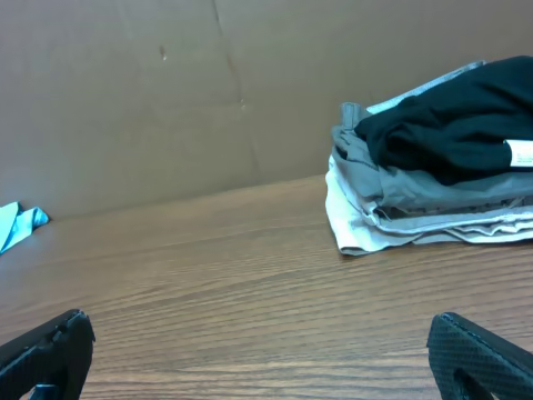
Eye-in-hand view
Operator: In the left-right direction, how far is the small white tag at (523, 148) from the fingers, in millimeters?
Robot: Right: 262mm
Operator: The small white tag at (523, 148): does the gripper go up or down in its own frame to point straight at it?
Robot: Down
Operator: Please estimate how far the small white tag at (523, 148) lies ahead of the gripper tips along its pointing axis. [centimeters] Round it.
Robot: 28cm
